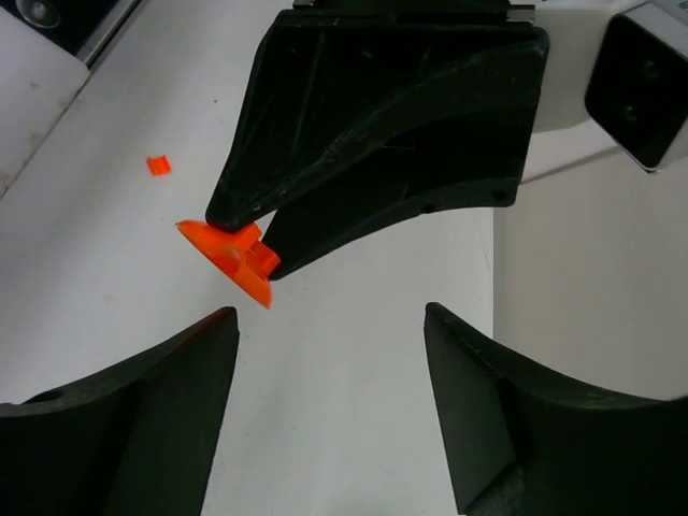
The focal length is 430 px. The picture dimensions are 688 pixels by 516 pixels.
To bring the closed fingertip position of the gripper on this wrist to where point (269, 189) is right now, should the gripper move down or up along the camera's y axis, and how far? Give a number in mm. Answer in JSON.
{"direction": "up", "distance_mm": 43}

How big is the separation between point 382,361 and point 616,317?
40.0cm

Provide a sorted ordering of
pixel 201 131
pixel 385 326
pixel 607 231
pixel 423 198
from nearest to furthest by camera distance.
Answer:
pixel 423 198 < pixel 201 131 < pixel 385 326 < pixel 607 231

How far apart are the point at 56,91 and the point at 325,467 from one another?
430 mm

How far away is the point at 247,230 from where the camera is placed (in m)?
0.152

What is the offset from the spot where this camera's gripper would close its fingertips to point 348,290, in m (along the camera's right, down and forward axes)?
(0.008, 0.018, 0.383)

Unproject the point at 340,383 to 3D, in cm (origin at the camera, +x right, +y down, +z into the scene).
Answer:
(-0.7, 14.0, 48.6)

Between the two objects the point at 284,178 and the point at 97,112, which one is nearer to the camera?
the point at 284,178

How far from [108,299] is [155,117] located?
0.602ft

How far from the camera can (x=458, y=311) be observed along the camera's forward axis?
697 millimetres

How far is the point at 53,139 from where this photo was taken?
342 millimetres

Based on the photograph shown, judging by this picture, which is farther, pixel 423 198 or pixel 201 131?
pixel 201 131

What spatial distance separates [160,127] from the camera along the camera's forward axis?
0.411 m

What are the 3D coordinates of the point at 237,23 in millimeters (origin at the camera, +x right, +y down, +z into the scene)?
(-134, -292, 516)

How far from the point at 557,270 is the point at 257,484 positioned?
63.3 centimetres

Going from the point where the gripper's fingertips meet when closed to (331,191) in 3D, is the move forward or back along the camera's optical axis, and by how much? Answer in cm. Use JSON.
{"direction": "forward", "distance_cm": 4.0}

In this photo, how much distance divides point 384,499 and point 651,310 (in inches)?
19.08

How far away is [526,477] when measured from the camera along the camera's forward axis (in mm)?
66

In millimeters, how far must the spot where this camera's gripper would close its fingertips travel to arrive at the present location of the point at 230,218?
48

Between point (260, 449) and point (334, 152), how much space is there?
342 millimetres

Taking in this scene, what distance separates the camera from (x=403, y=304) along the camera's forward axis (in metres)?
0.602

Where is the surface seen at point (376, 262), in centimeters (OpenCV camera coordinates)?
(4.2, 0.2, 58.4)

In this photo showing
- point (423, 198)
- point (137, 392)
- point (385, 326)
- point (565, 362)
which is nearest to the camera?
point (137, 392)

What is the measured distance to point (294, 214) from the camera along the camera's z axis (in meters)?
0.186

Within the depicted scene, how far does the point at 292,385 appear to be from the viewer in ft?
1.448

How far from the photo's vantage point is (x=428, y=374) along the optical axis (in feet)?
1.972
